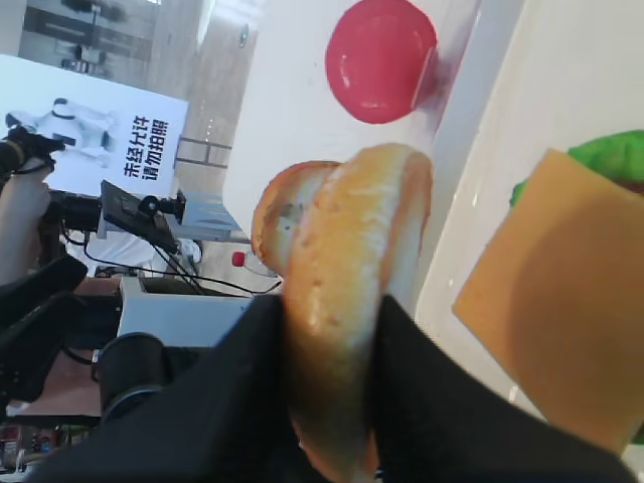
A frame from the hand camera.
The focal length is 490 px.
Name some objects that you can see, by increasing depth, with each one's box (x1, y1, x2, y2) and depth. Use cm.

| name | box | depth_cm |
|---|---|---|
| green lettuce leaf | [510, 130, 644, 206] | 20.2 |
| white tray | [417, 0, 644, 414] | 25.2 |
| red tomato slice | [326, 0, 438, 124] | 31.3 |
| white tray | [223, 0, 523, 233] | 56.2 |
| white sign | [0, 55, 188, 196] | 251.3 |

